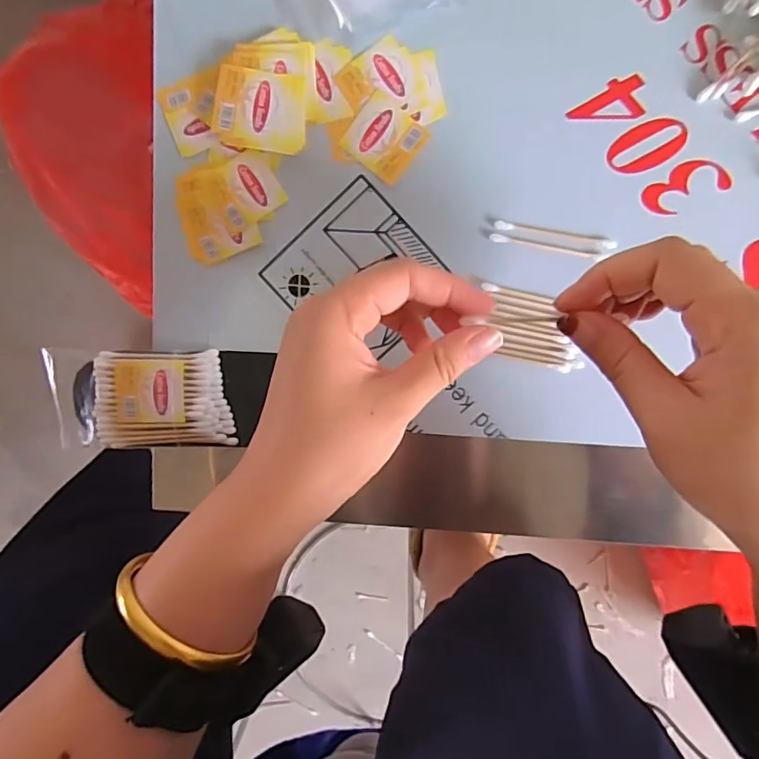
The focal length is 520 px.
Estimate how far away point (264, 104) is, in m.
0.312
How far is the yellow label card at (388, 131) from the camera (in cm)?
31.8
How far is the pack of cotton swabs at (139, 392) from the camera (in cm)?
33.6
